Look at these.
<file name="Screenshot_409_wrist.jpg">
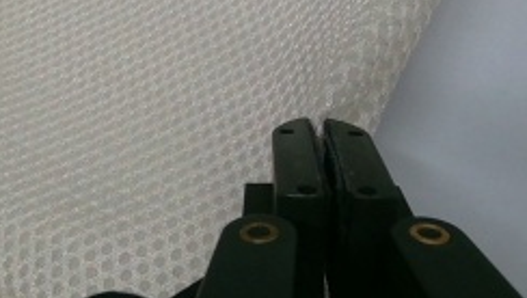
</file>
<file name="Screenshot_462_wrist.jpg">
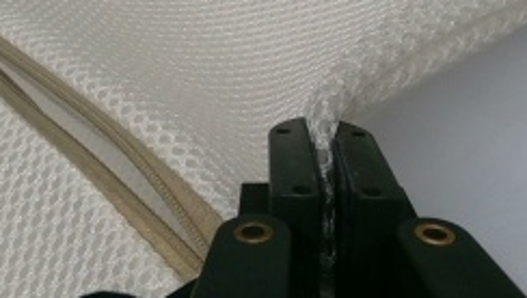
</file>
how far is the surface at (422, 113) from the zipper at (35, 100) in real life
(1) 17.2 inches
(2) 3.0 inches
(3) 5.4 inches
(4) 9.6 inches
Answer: 3
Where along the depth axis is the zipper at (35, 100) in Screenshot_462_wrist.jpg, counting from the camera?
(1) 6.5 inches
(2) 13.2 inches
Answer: 1
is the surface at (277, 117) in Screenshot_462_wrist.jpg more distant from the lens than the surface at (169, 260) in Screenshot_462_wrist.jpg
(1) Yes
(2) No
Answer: 1
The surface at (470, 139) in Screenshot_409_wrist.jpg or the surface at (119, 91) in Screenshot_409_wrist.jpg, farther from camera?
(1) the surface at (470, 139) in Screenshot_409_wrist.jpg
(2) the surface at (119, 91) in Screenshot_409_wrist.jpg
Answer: 2
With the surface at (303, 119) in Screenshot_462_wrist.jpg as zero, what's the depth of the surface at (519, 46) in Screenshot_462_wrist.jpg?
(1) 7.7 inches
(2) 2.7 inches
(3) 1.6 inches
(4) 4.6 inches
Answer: 2
